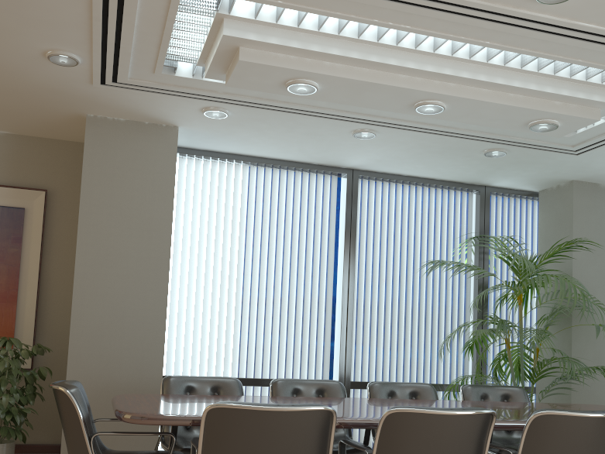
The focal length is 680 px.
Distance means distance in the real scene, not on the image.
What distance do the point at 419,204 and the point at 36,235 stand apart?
13.3 ft

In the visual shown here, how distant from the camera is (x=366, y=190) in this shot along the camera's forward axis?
24.7 feet

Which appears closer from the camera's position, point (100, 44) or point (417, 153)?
point (100, 44)

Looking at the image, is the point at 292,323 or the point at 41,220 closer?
the point at 41,220

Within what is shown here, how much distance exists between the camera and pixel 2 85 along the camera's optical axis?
544cm

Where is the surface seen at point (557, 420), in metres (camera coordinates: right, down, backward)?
(1.34, 1.01, -3.51)

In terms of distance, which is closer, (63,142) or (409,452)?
(409,452)

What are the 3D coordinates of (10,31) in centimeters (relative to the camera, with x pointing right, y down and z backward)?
(-186, -124, -448)

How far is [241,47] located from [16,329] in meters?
3.77

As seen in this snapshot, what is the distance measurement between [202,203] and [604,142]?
12.5 feet

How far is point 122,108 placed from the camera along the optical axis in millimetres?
5844

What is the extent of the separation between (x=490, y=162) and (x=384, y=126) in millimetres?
1537

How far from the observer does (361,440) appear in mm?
7076

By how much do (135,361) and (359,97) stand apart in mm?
2933

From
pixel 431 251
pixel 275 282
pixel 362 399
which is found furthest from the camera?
pixel 431 251

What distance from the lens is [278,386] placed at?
5399 mm

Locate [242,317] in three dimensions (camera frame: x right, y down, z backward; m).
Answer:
(-0.62, 0.93, -6.96)

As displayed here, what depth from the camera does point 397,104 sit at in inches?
193

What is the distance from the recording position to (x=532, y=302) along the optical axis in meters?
7.92

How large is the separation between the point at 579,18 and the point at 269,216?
3890 mm

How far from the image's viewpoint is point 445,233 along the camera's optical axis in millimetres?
7743

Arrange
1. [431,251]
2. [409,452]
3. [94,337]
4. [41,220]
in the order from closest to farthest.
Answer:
[409,452] < [94,337] < [41,220] < [431,251]

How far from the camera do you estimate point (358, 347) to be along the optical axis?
7225 mm
